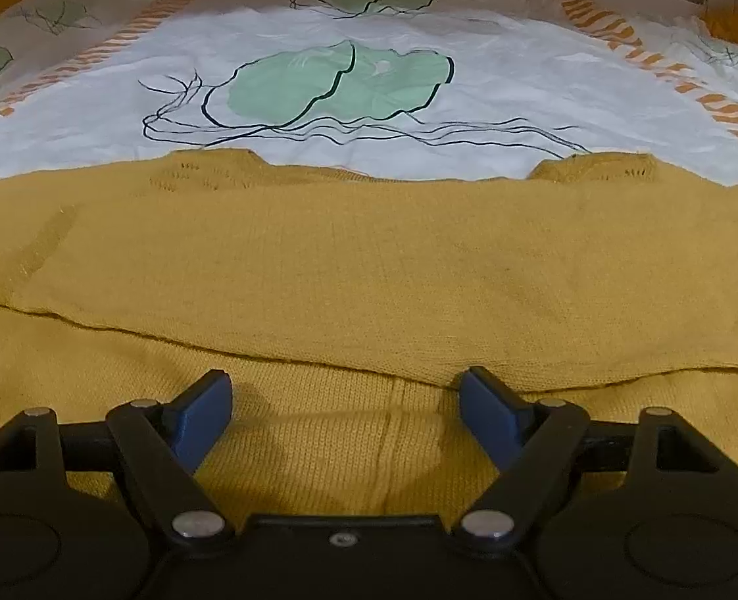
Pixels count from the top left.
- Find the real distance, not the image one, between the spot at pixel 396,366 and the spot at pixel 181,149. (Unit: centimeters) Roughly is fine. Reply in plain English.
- A straight line from the spot at pixel 396,366 to the spot at pixel 181,149 would be 26cm long.
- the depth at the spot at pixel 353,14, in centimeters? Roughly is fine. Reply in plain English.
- The camera sees the spot at pixel 353,14 at a depth of 71cm.
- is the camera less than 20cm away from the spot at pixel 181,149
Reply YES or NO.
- NO
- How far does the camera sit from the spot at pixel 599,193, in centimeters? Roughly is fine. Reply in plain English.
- The depth of the spot at pixel 599,193 is 22cm.
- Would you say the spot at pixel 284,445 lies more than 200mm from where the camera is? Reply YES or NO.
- NO
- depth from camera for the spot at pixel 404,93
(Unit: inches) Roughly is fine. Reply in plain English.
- The camera is separated from the spot at pixel 404,93 by 15in.
